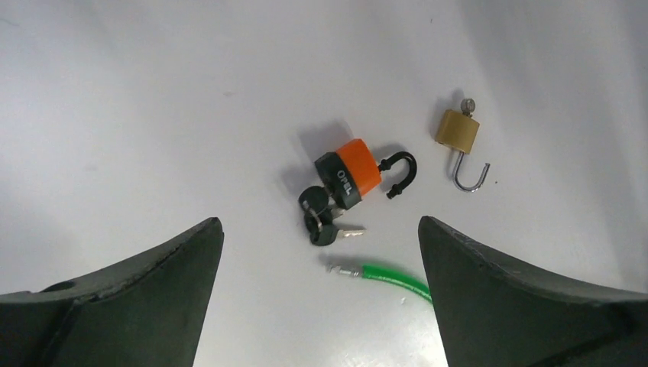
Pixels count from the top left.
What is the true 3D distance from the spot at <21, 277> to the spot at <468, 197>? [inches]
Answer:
14.2 inches
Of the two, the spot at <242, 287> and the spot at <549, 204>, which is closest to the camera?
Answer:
the spot at <242, 287>
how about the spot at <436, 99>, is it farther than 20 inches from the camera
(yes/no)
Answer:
no
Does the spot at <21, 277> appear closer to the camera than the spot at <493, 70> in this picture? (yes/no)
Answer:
yes
